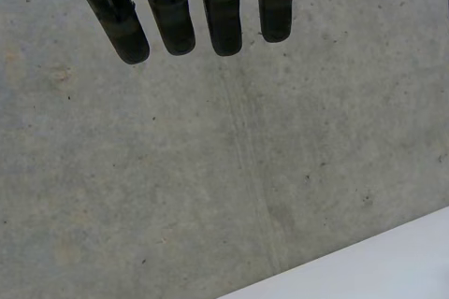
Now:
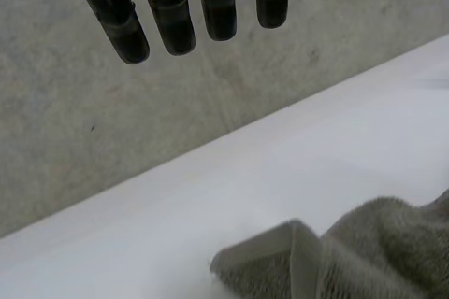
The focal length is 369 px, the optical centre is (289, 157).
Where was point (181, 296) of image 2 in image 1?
out of view
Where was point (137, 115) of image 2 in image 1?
[187, 251]
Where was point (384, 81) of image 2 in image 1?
[441, 236]
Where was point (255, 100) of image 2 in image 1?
[305, 242]
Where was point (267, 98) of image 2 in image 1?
[317, 241]
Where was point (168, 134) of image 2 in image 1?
[215, 272]
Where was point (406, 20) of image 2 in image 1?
out of view
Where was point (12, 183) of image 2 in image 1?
out of view
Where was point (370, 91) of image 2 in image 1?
[426, 247]
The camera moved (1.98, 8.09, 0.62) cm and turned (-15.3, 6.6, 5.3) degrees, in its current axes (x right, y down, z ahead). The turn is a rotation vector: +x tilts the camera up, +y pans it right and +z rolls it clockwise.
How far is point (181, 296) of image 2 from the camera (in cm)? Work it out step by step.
In image 1: out of view, so can't triangulate
Depth by eye: about 27.7 cm
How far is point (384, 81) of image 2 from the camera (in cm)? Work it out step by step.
In image 1: (441, 236)
Lens distortion: small
With the camera's turn undone = (441, 236) rotated by (15.3, -6.6, -5.3) degrees = (393, 124)
Parallax in y = 124 - 81 = 43 px
Pixels from centre = 124 - 157 = -33 px
Depth = (focal length * move down - pixels from centre * move ahead) / parallax = (369 * 8.09 - (-33) * 0.62) / 43 = (2985.21 - (-20.46)) / 43 = 3005.67 / 43 = 69.9 cm
